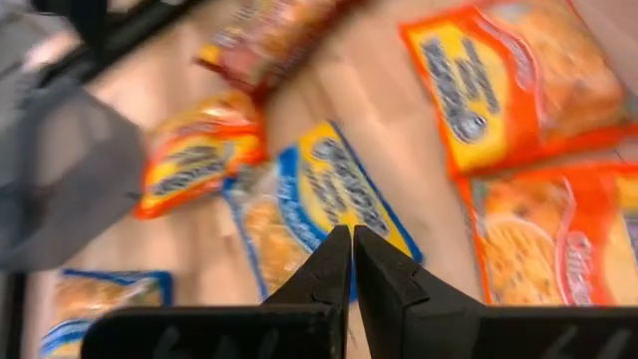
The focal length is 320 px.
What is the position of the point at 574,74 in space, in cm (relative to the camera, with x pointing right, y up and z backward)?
(16.1, 6.9, -20.4)

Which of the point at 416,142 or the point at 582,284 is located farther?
the point at 416,142

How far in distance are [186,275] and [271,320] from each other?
0.991ft

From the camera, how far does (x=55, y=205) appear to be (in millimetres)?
400

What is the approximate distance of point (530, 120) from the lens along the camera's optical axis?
0.675ft

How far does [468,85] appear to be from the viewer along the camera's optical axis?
0.756 feet

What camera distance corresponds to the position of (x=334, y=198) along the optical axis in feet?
0.79

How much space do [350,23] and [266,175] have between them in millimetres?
181

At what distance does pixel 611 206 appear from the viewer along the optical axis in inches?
6.65

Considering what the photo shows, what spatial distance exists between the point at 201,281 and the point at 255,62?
210 mm

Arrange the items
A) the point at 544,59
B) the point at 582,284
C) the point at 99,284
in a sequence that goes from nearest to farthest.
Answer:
the point at 582,284, the point at 544,59, the point at 99,284

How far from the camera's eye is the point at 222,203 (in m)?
0.31

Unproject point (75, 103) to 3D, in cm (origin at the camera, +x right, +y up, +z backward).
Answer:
(-36.2, 11.6, -46.9)

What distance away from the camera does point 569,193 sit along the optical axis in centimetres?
18.4

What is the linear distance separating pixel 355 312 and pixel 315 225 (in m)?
0.07

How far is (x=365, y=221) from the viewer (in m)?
0.23

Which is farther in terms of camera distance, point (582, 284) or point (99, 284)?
point (99, 284)
